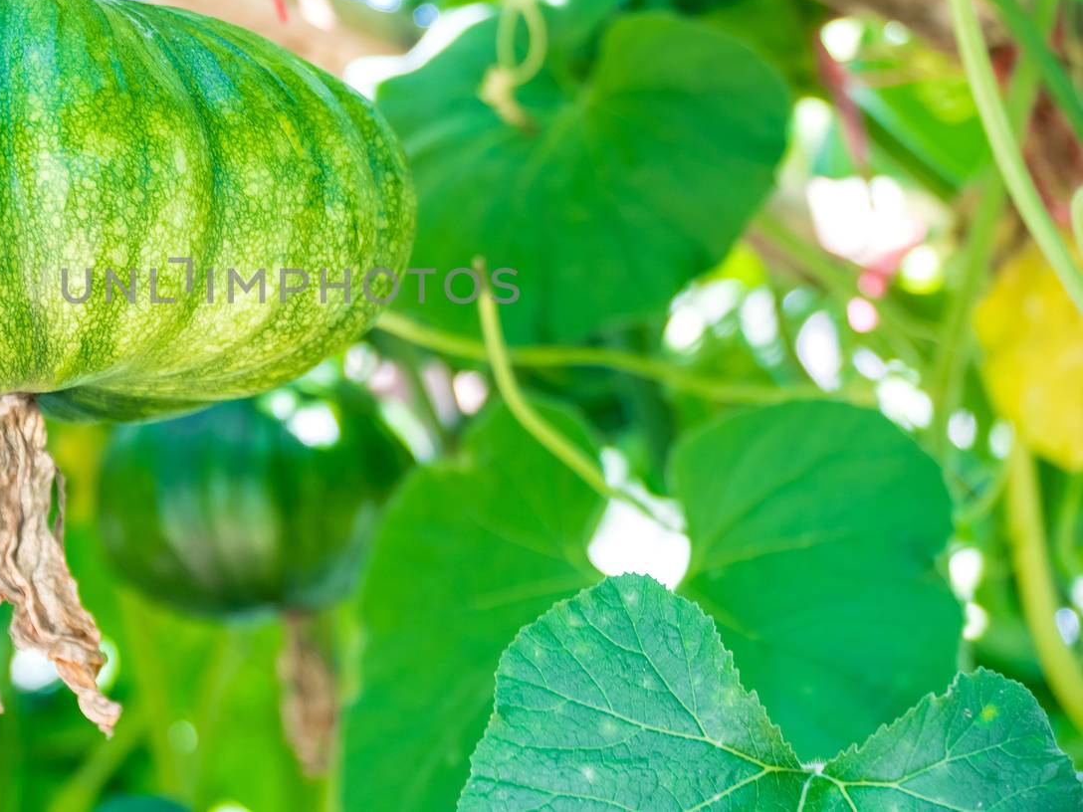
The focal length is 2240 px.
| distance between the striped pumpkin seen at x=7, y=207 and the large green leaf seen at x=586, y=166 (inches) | 13 |
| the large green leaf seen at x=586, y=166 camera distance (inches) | 31 |
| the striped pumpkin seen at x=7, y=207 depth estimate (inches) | 20 |
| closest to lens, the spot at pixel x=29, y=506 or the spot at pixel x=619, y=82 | spot at pixel x=29, y=506 |
